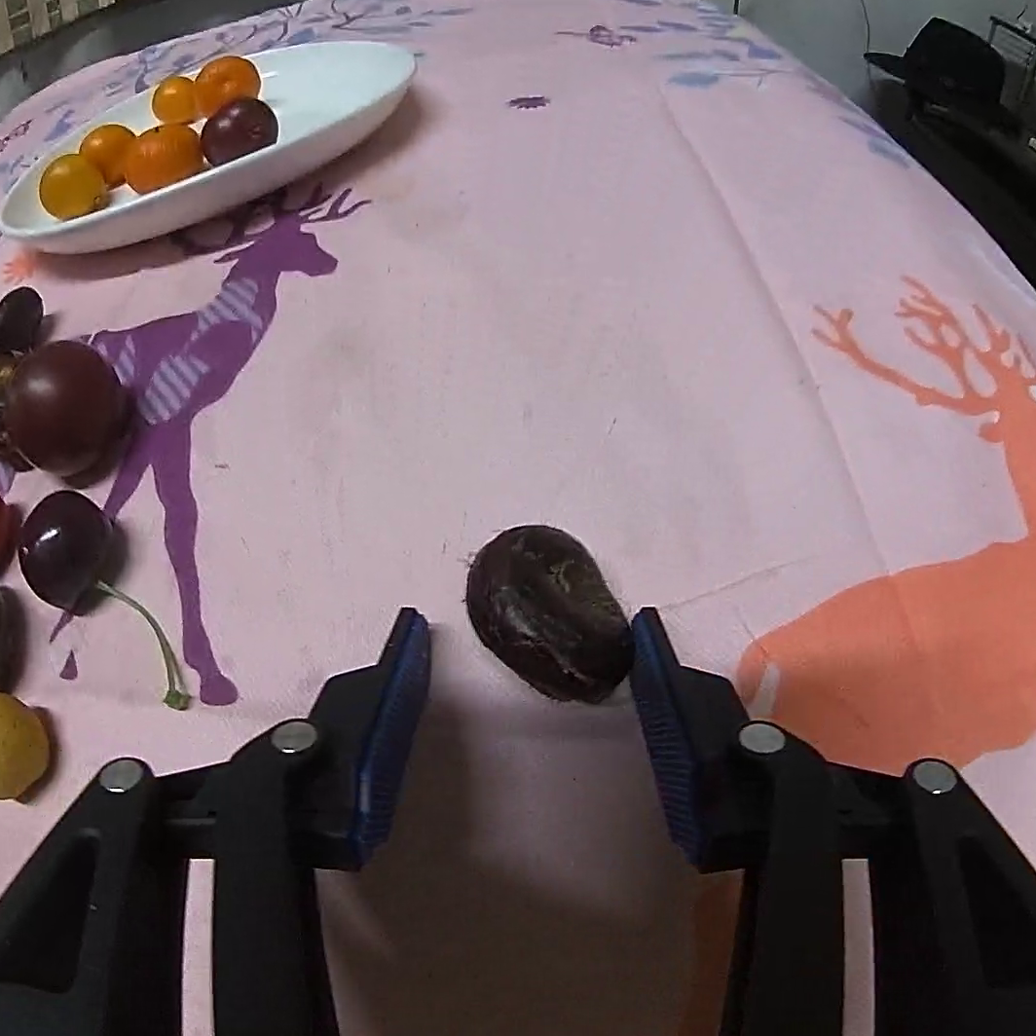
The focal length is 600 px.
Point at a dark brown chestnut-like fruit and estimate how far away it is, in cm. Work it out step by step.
Position in the image: (539, 603)
Opposite edges: (484, 546), (620, 682)
Size in the image = √((620 - 484)² + (682 - 546)²) = 192 px
Physical size ≈ 3.6 cm
Depth = focal length · physical size / size in the image = 600 · 3.6 / 192 = 11.2 cm
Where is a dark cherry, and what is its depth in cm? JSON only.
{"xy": [242, 129], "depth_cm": 22.3}
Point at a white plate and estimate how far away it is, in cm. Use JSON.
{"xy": [329, 93], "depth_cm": 30.4}
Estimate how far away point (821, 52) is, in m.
0.856
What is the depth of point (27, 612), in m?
0.123
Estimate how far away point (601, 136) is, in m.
0.259
